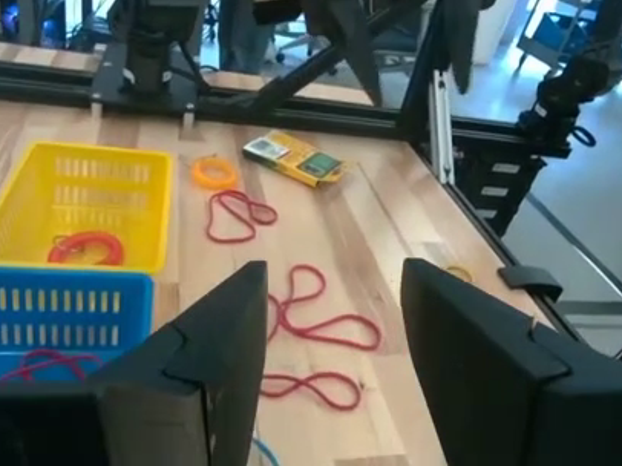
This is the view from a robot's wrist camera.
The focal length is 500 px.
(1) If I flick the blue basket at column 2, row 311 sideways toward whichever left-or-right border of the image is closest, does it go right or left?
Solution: left
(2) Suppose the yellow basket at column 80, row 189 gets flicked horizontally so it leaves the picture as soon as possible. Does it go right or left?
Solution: left
